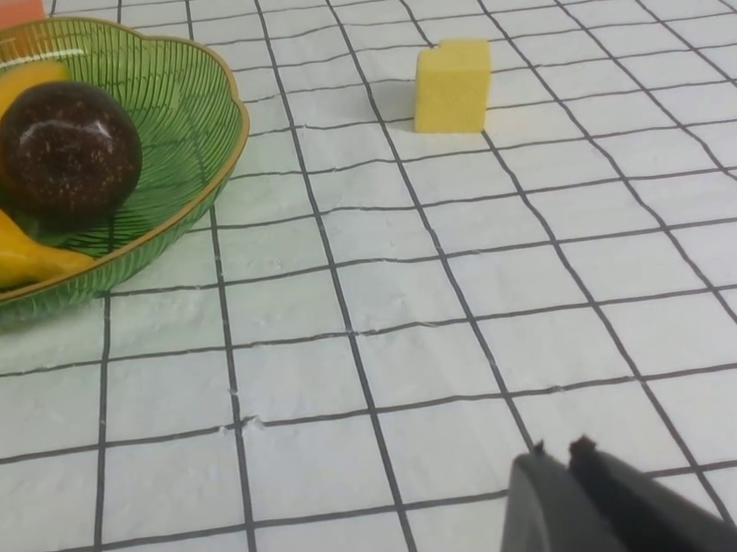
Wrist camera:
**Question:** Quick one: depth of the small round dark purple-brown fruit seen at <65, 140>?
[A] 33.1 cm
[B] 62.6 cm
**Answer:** A

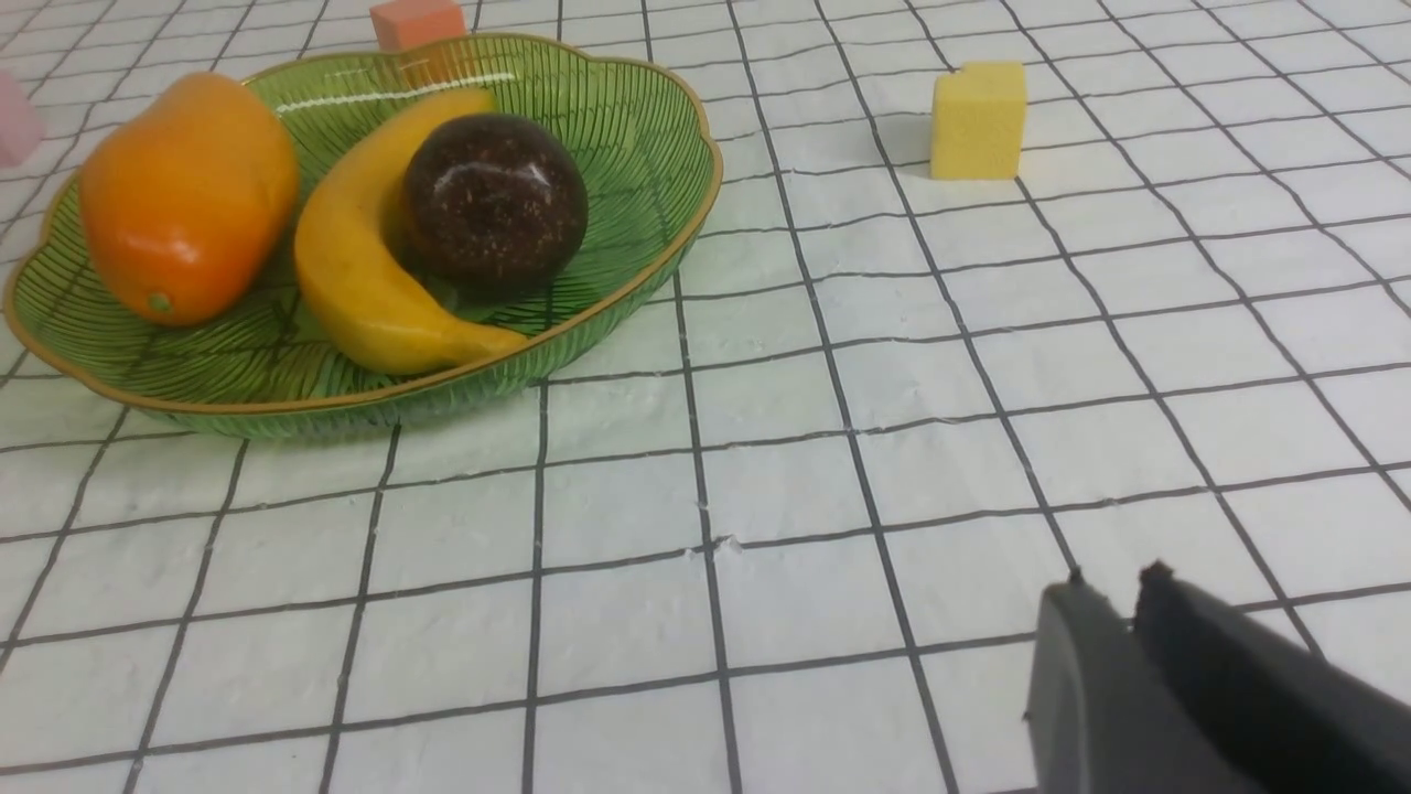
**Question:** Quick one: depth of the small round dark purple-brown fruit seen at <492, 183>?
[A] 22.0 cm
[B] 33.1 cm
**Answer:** B

